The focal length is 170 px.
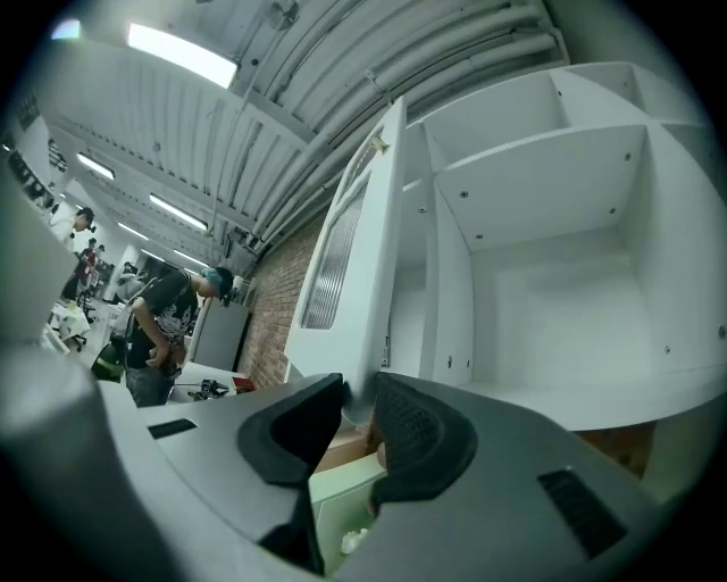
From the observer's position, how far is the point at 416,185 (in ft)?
0.869

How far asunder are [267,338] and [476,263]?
153.6 centimetres

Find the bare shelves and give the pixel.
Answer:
[546, 263]

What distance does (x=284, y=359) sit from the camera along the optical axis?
3.236ft

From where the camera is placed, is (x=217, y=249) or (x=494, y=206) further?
(x=217, y=249)

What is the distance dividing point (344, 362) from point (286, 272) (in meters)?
1.646

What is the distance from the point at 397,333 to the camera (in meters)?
0.457

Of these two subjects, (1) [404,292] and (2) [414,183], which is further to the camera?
(1) [404,292]

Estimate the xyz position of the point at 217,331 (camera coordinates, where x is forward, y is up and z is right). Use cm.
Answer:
(165.2, -51.5, -172.8)

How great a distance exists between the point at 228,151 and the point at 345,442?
2.631m

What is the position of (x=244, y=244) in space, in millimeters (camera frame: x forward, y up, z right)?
(2621, 754, -2071)

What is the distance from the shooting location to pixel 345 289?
0.473ft

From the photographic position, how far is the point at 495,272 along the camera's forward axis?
1.097ft

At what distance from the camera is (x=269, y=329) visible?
4.472 ft

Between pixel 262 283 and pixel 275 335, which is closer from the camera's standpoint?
pixel 275 335

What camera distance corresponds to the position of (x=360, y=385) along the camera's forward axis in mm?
103

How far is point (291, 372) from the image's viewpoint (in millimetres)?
321

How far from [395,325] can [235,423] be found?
0.454 metres
